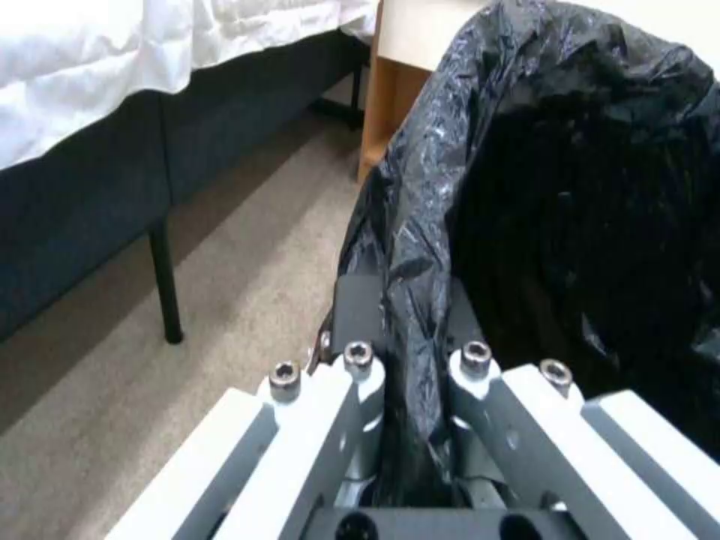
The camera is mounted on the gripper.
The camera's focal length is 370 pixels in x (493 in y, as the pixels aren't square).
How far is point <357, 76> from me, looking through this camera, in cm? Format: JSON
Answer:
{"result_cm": 134.3}
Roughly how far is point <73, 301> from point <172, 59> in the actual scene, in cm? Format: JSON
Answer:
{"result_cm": 48.3}
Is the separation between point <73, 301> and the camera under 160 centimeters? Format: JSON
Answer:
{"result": true}
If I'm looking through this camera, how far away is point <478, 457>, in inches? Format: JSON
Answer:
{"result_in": 3.6}
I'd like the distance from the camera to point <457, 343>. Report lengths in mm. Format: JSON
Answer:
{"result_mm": 98}
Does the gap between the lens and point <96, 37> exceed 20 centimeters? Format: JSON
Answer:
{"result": true}
